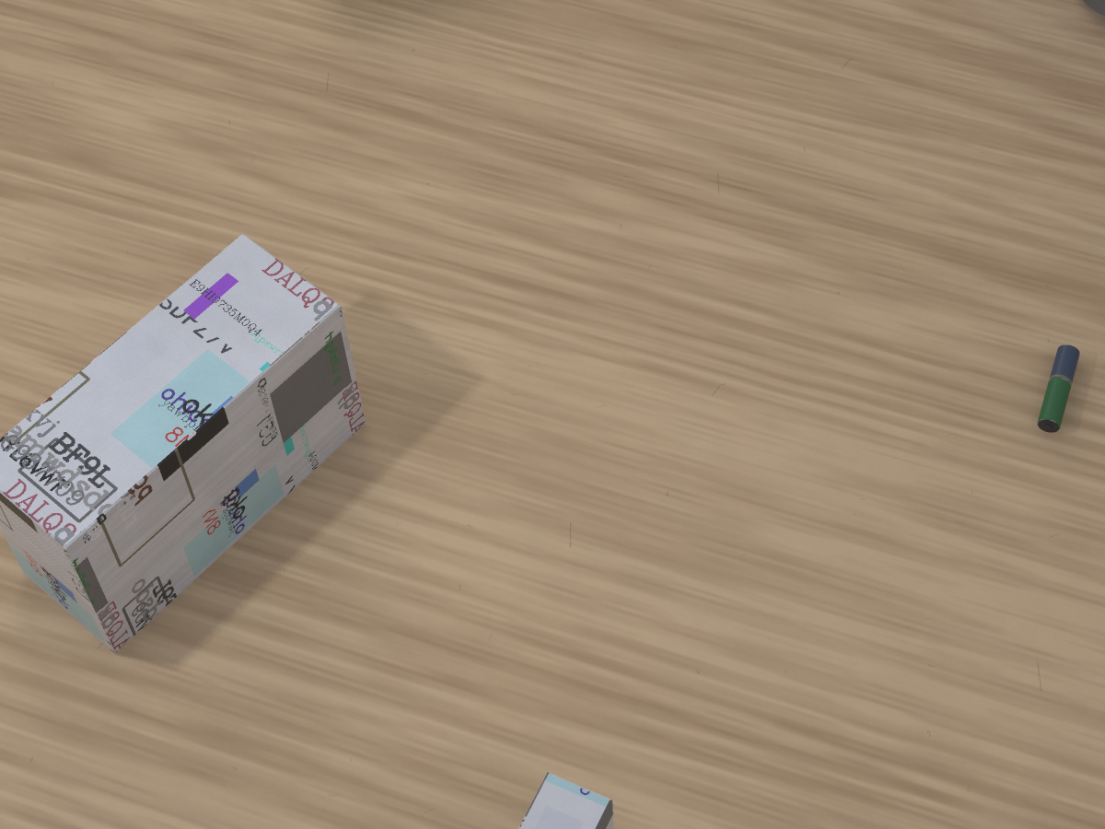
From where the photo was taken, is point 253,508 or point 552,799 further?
point 253,508

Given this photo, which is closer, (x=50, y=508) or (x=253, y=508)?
(x=50, y=508)

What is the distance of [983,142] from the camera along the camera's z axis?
1.092 metres

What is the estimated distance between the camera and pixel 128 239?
1082 mm

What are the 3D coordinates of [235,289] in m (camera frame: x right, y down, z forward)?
(-0.138, -0.054, 0.943)

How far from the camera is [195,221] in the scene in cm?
108.6

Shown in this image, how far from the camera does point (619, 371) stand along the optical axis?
1.025 metres

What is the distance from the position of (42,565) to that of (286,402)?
126mm

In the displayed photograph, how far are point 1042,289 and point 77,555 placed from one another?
1.546 ft

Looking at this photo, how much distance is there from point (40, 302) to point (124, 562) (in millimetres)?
200

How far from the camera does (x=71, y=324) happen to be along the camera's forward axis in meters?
1.055

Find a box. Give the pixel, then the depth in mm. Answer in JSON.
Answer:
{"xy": [178, 440], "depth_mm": 902}

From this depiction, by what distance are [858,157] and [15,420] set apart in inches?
17.09

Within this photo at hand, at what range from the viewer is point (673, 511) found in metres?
0.982

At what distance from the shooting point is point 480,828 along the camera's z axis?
90.3 cm

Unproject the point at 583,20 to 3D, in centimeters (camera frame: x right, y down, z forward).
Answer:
(1.6, -20.9, 114.9)

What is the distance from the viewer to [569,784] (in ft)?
2.731
